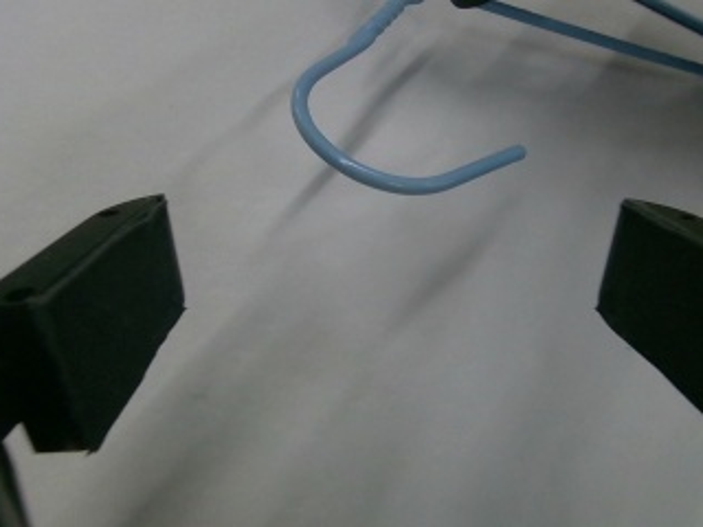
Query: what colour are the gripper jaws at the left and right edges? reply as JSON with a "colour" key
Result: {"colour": "black"}
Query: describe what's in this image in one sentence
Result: A blue hook, apparently the top of a clothes hanger, lies between the two dark jaws of a gripper over a plain pale surface.
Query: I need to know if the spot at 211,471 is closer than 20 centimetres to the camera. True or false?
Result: true
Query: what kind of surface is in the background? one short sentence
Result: It's a plain whitish-grey surface with soft shadows across it.
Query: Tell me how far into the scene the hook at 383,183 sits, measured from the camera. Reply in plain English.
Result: The camera sees the hook at 383,183 at a depth of 15.1 centimetres.
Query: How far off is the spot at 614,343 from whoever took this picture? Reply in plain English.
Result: As far as I can tell, the spot at 614,343 is 15.0 centimetres from the camera.
